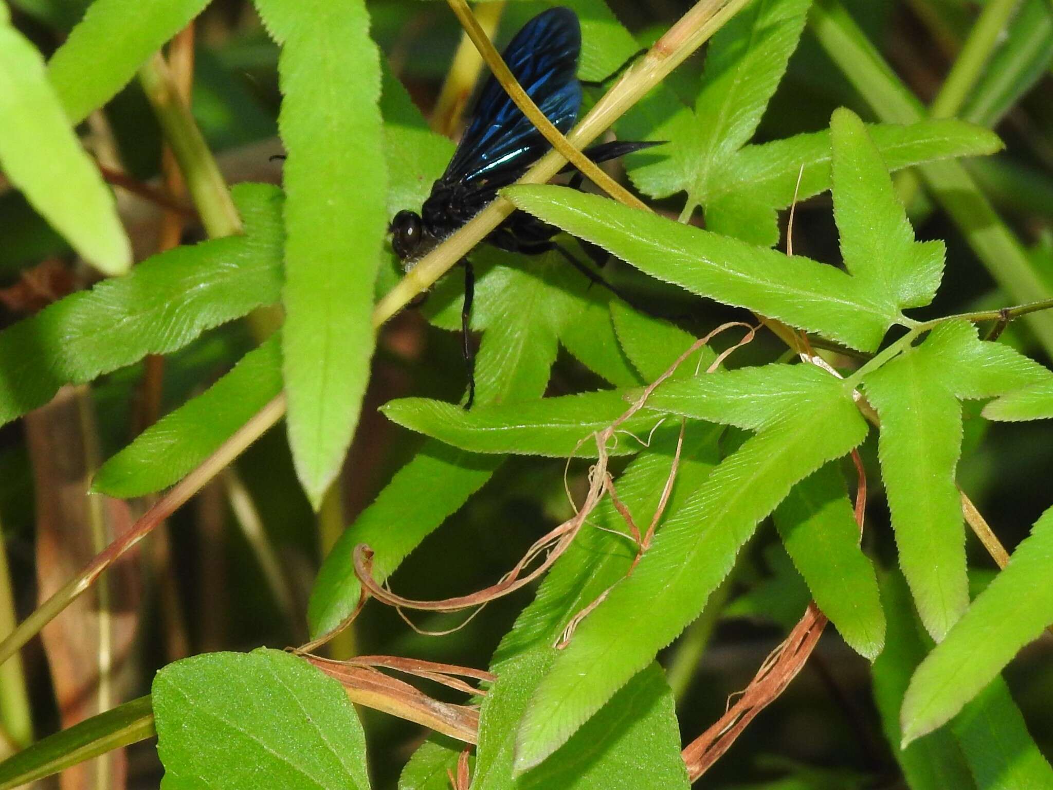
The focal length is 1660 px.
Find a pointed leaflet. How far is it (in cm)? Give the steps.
Position in the image: (690, 557)
Edge pixels: (516, 769), (838, 380)
Size in pixels = sqrt((838 - 516)^2 + (769 - 380)^2) = 505 px
Actual size ≈ 5.2 cm
Distance from the camera = focal length * actual size / size in pixels = 1660 * 5.2 / 505 = 17.1 cm
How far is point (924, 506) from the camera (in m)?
0.171
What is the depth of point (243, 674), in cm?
18.4
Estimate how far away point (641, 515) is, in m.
0.191
